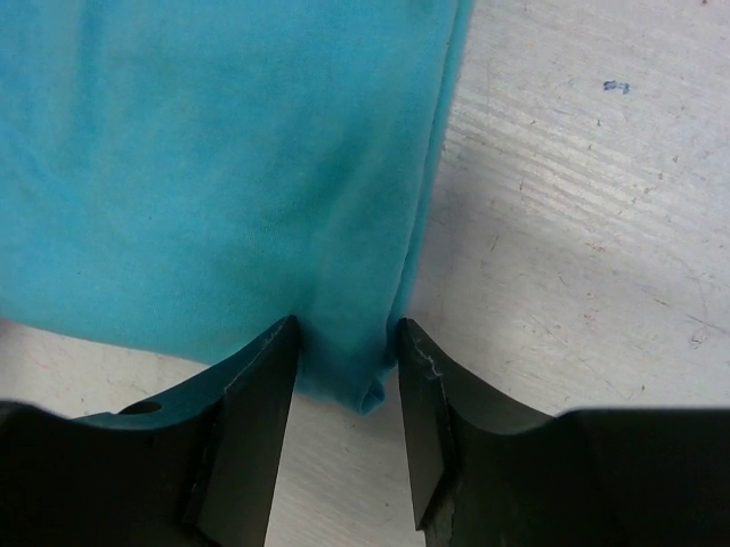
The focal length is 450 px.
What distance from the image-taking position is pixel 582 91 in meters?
0.125

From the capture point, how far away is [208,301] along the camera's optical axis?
15.1cm

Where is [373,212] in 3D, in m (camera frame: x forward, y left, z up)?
(0.133, -0.002, 0.020)

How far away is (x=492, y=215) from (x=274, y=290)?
73 millimetres

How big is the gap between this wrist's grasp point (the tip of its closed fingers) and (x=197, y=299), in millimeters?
52

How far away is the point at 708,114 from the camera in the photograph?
0.120m

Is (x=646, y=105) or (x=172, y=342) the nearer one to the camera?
(x=646, y=105)

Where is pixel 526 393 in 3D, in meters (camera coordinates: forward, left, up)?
(0.146, -0.053, -0.037)

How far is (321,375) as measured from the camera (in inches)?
5.94

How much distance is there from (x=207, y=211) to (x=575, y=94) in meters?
0.117

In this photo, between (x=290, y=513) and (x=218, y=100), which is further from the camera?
(x=290, y=513)

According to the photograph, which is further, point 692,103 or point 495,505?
point 692,103

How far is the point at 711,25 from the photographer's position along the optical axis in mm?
116

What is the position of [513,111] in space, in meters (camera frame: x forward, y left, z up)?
(0.130, -0.043, 0.050)

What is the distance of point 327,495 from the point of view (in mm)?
170

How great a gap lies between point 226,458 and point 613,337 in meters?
0.118

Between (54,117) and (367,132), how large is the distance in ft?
0.360

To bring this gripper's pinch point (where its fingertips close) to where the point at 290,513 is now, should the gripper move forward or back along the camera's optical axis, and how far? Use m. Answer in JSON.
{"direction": "forward", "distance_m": 0.026}

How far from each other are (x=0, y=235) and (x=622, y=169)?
8.39 inches

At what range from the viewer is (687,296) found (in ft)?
0.427

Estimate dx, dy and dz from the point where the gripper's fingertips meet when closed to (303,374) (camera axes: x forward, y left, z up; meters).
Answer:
(0.005, 0.015, -0.016)

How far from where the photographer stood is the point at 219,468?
71 mm

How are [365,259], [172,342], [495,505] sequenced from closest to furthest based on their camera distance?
[495,505]
[365,259]
[172,342]

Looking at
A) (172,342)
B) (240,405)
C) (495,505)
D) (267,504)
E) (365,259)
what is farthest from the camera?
(172,342)

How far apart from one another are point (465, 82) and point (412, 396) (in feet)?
0.299

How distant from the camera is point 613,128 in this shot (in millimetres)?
126

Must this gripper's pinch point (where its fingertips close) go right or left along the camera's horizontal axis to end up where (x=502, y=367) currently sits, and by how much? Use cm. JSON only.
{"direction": "right", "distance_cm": 5.1}
